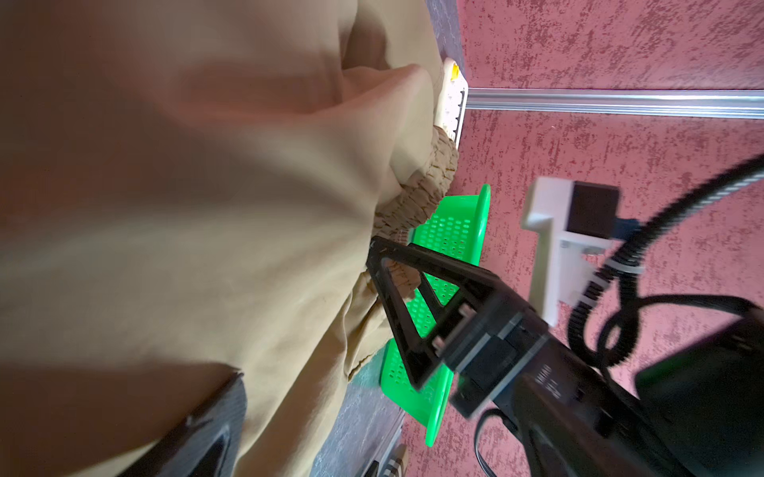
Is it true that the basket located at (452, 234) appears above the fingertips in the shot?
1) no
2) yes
2

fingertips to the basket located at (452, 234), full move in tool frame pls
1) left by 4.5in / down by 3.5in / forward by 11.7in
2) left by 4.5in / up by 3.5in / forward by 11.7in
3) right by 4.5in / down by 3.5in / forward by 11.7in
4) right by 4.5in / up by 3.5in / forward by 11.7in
3

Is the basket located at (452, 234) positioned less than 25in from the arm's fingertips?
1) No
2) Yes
2

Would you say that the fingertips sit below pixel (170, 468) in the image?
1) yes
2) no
2

